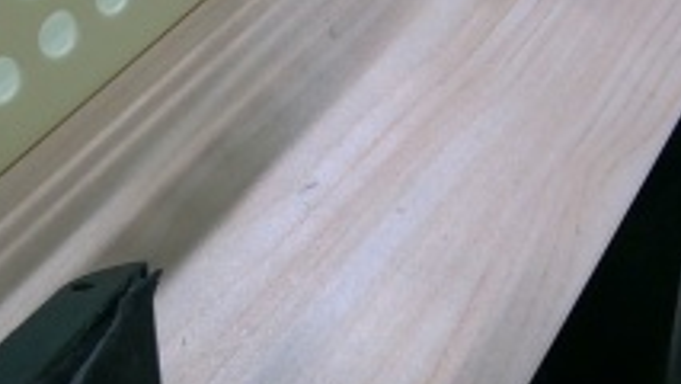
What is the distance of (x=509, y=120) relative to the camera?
0.530 ft

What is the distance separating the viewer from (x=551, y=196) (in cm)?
15.0

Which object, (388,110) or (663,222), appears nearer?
(388,110)

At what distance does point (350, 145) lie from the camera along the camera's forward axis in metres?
0.156

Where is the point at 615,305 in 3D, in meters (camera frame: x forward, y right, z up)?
(0.265, 0.108, -0.044)

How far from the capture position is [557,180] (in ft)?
0.500

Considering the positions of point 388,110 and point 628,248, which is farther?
point 628,248

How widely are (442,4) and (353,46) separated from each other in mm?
28

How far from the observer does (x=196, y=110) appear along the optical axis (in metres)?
0.161

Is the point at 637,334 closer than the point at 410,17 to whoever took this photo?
No

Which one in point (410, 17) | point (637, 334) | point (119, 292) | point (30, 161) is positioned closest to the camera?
point (119, 292)

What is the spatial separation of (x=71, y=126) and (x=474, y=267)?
9.3 cm

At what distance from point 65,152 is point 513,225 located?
9.8 cm

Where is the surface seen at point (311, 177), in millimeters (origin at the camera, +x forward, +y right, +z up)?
(151, -6, 3)

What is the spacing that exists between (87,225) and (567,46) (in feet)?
0.396

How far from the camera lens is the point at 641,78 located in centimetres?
17.0

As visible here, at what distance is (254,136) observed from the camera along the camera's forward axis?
15.7 cm

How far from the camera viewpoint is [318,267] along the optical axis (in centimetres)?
13.9

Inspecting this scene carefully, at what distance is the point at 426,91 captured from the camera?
0.166m

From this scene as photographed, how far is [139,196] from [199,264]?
21 mm

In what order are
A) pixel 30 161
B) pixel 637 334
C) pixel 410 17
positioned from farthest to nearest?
pixel 637 334 → pixel 410 17 → pixel 30 161

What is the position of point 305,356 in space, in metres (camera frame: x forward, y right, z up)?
(0.129, -0.007, -0.031)

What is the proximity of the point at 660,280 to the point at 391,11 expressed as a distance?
0.527 feet
